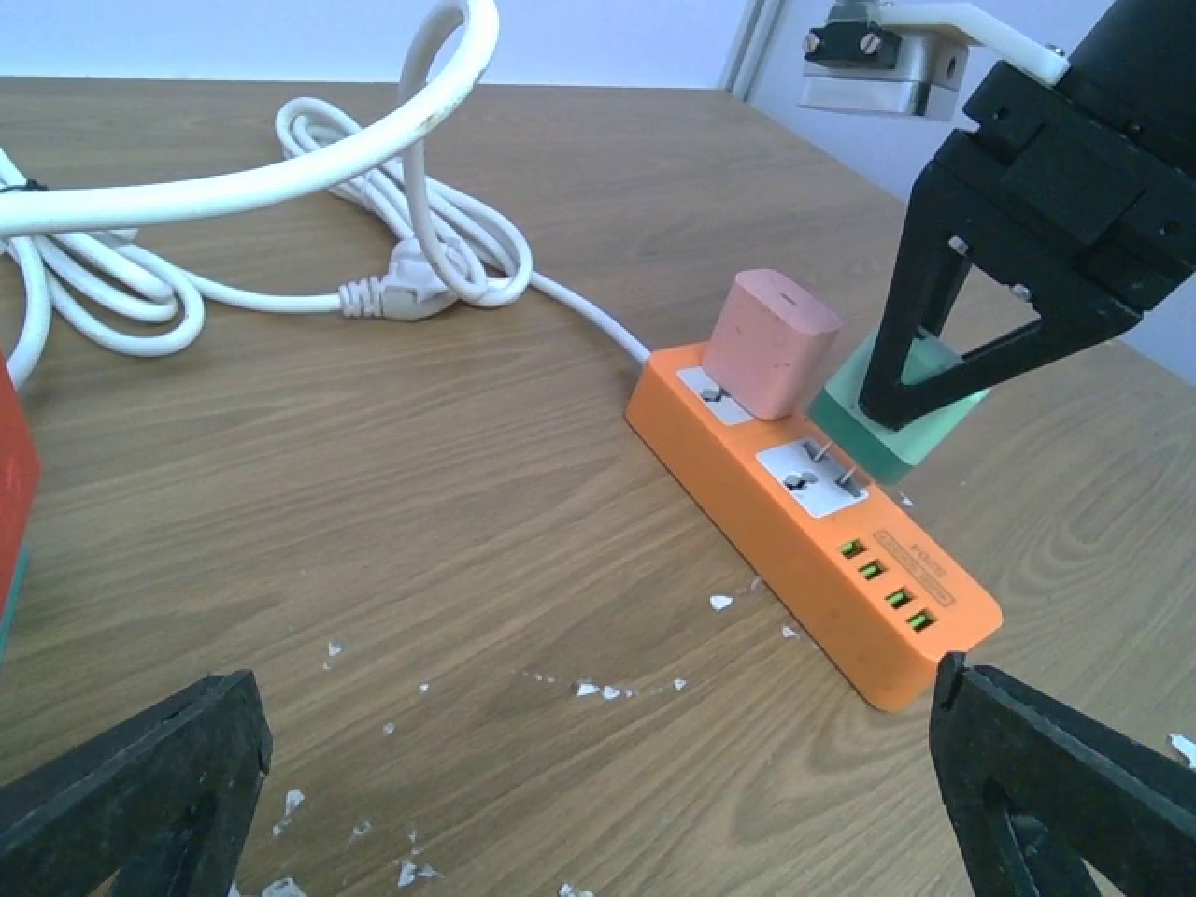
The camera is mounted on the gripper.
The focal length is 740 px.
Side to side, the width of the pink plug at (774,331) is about 4.1cm.
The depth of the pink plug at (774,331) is 26.7cm.
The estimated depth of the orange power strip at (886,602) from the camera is 23.4cm.
